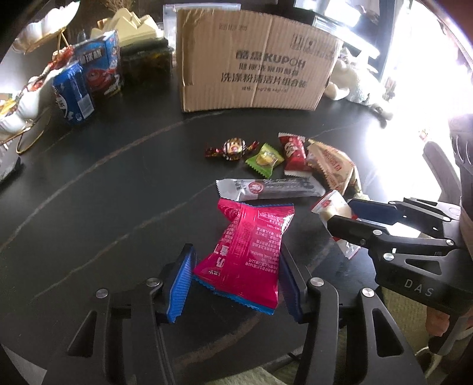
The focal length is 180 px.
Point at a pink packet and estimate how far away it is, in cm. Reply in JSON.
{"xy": [248, 252], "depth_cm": 10.4}
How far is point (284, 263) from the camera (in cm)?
9.7
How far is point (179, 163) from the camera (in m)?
0.193
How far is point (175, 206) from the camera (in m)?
0.168
